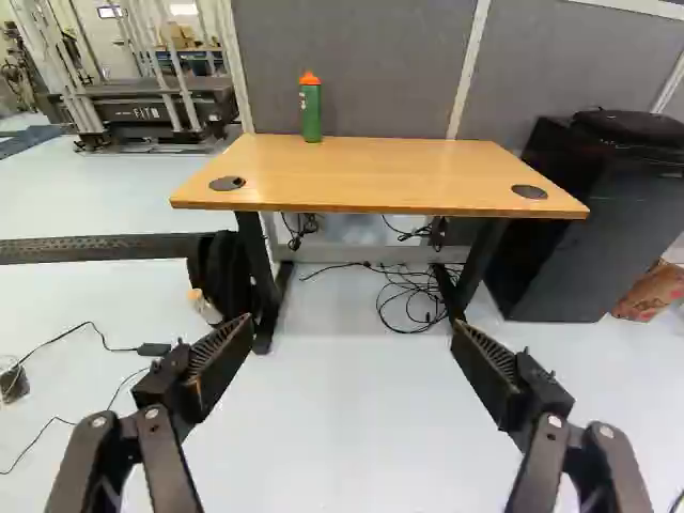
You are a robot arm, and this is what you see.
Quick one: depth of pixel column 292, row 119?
1048 millimeters
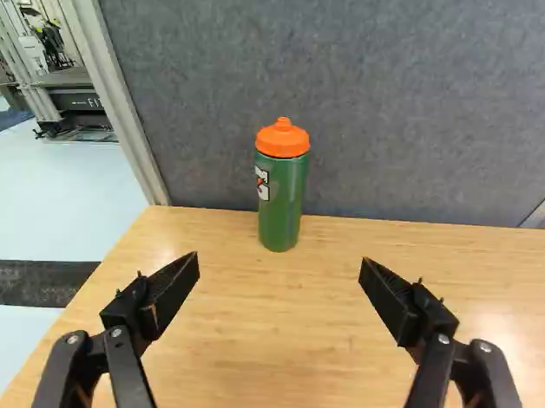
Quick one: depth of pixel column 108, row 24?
298 millimeters
